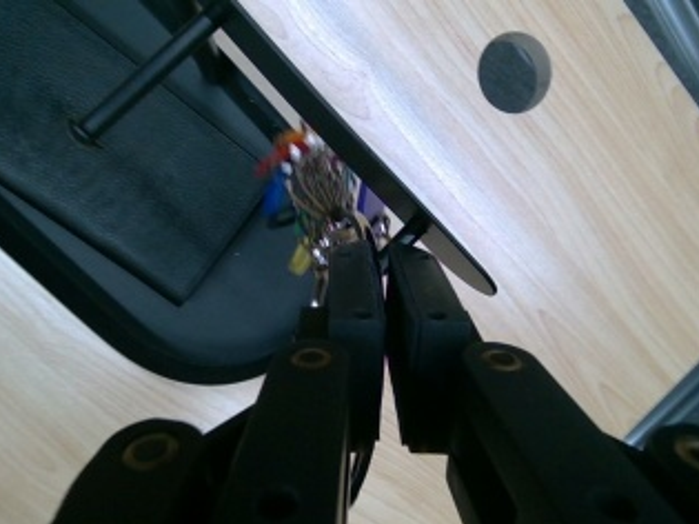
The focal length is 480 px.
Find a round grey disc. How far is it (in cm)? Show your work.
Position in the image: (515, 74)
Endpoints: (514, 32), (514, 112)
Size in the image = 112 − 32 = 80 px
Real size ≈ 4.9 cm
Depth = focal length × real size ÷ size in the image = 480 × 4.9 ÷ 80 = 29.4 cm
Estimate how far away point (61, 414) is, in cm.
29.2
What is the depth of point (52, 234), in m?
0.277
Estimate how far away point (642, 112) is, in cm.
32.1
